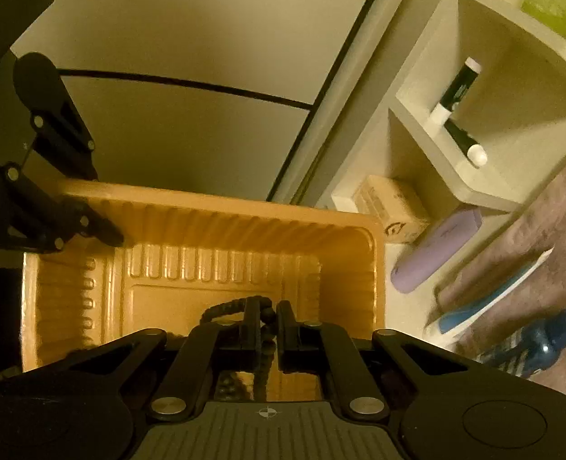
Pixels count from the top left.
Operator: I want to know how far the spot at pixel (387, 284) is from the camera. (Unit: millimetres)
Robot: ~308 mm
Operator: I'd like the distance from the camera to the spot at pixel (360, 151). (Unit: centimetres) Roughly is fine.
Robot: ~32 cm
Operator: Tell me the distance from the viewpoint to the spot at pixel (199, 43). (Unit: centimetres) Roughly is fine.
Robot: ~37 cm
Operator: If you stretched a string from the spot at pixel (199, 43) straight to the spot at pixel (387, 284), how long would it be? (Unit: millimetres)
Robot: ~352 mm
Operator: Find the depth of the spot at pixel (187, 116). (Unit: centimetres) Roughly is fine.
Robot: ~45 cm
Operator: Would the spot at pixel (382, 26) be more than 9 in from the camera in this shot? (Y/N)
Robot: Y
